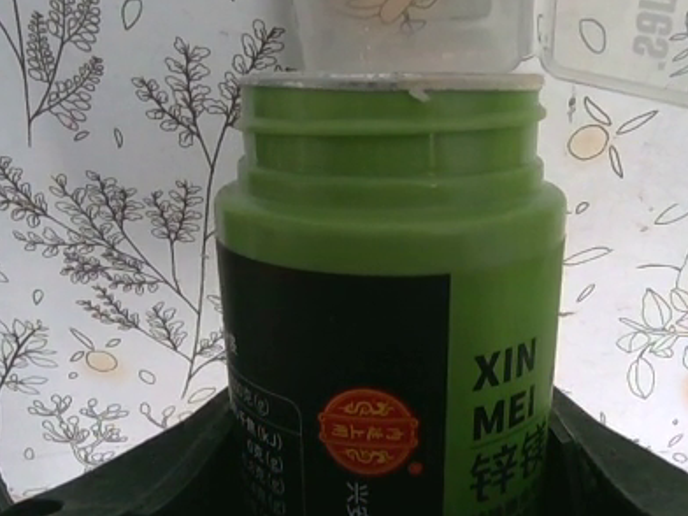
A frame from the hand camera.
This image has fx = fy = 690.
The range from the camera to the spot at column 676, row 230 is 17 cm.
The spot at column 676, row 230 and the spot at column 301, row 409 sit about 13 cm from each other.
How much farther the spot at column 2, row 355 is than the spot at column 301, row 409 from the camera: 12 cm.
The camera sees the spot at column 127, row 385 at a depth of 21 cm.
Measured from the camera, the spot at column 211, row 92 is 15 cm away.
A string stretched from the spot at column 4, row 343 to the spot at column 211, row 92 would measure 10 cm.
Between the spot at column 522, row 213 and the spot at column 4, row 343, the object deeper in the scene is the spot at column 4, row 343.
